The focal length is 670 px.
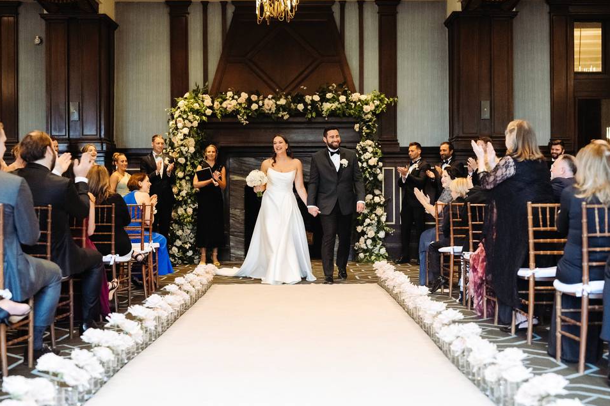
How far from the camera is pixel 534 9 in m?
11.1

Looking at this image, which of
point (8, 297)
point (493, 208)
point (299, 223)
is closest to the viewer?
point (8, 297)

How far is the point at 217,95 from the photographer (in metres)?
10.7

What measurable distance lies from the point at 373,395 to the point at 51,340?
2.44 metres

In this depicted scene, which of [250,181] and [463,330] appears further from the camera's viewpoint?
[250,181]

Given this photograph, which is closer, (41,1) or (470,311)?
(470,311)

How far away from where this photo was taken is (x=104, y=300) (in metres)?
5.67

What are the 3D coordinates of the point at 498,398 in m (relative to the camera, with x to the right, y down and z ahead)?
(0.98, 0.99, 3.38)

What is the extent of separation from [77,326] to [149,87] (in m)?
6.35

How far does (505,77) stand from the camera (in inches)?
420

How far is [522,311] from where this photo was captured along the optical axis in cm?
510

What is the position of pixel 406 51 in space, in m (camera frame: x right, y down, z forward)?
(1.72, -2.57, 11.30)

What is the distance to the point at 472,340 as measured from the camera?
12.3 feet

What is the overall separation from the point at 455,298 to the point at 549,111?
5.36 metres

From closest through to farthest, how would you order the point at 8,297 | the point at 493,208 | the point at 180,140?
the point at 8,297 < the point at 493,208 < the point at 180,140

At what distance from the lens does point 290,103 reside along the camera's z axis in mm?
10587

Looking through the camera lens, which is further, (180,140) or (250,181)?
(180,140)

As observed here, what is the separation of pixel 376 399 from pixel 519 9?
9245 mm

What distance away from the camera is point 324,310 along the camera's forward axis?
625 cm

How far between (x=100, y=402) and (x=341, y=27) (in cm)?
893

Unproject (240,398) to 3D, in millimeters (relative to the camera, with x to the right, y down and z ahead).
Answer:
(-339, 1027, 3500)

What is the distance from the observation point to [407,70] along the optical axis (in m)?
11.3

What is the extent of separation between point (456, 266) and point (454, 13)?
4.43 meters
